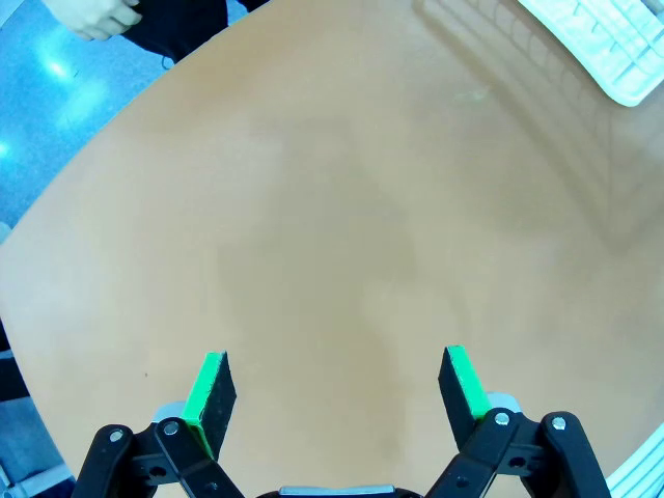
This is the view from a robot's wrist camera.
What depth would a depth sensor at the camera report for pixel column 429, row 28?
0.293 meters
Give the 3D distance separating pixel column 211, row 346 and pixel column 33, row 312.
0.209 meters
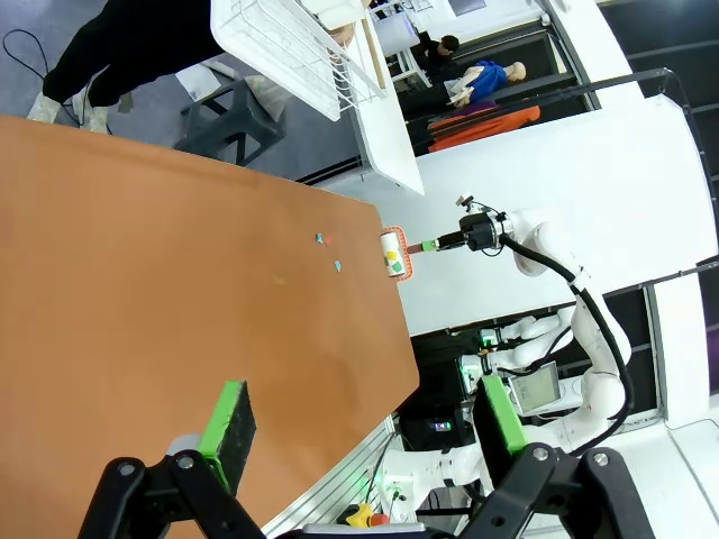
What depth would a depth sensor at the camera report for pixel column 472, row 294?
2.168 meters
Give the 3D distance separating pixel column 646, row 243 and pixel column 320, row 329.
2.081 meters
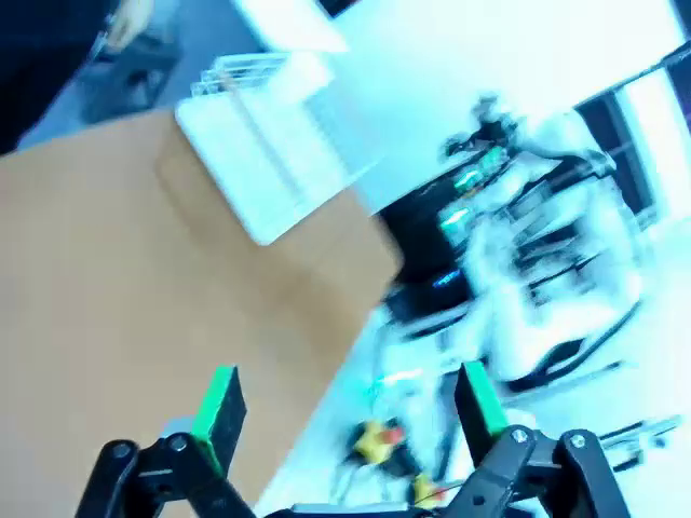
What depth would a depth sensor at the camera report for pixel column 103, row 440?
0.336 meters
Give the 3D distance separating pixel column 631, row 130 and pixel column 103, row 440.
3.735 meters
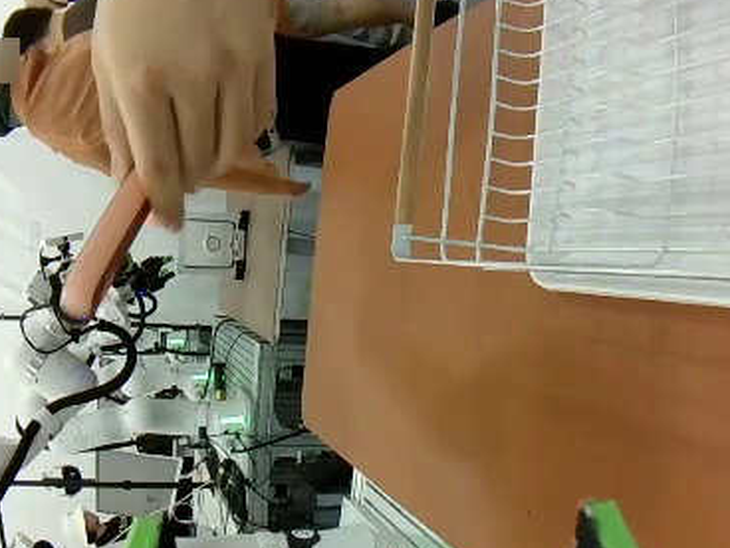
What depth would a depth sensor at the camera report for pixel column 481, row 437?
0.691 meters
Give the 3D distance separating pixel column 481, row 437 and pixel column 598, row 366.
0.192 meters
